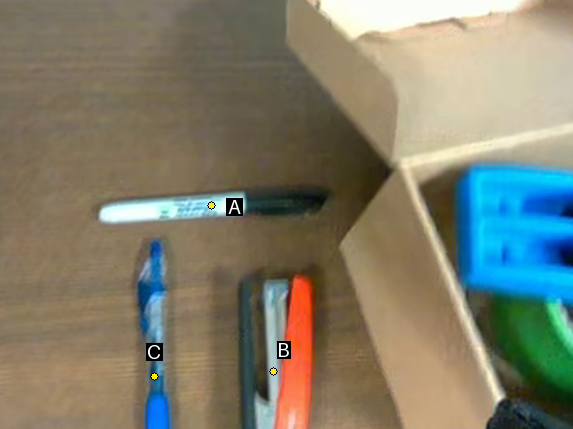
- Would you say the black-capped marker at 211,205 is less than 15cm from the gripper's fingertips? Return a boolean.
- False
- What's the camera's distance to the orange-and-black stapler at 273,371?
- 28.6cm from the camera.
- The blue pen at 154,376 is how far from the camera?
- 29.1cm.
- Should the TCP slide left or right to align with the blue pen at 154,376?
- I'm going with left.
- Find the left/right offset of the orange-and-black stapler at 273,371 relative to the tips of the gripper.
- Should be 2.5cm to the right.
